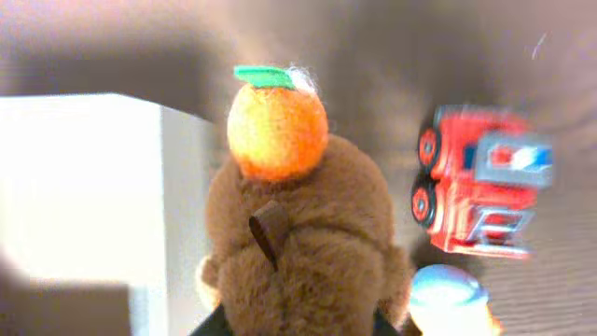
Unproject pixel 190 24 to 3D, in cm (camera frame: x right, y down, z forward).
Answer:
(-8.7, -11.7, 24.8)

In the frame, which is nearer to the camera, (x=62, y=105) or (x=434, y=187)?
(x=434, y=187)

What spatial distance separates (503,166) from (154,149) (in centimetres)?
25.0

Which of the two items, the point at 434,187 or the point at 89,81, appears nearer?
the point at 434,187

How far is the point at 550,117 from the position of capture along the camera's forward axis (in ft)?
0.781

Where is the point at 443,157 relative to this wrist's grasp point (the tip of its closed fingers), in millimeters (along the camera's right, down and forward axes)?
(100, -41, 109)

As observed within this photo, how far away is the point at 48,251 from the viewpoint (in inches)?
10.09

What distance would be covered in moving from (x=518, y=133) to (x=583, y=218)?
11.0 centimetres

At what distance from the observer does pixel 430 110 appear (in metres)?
0.242

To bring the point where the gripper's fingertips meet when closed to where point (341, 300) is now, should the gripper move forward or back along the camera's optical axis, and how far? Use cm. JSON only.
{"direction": "back", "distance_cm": 3.2}

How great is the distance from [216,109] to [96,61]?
4.36 inches

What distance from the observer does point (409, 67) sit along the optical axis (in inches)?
9.52

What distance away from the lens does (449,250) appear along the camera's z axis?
19.8 cm

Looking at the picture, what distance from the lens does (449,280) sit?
20.3cm

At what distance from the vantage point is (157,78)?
251 millimetres

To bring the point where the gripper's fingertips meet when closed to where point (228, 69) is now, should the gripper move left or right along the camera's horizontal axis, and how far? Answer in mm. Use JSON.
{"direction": "left", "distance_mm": 55}

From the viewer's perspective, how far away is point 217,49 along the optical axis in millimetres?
248

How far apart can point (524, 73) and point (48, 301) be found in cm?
43.9

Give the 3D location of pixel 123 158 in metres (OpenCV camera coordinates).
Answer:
(-0.145, -0.007, 0.253)

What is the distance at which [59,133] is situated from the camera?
25.5cm

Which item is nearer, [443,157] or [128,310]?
[443,157]

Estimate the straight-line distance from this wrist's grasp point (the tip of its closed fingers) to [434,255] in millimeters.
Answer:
191

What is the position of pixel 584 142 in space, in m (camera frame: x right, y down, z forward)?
(0.228, -0.019, 0.237)

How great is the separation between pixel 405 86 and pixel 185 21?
188 mm

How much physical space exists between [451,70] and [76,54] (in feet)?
1.020
